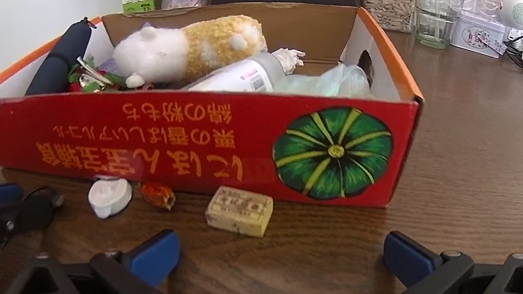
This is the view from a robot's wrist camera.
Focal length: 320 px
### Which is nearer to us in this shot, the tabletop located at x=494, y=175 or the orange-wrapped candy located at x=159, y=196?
The orange-wrapped candy.

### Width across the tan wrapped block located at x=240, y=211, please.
Approximately 2.4 centimetres.

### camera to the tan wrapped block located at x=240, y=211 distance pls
Approximately 16.3 centimetres.

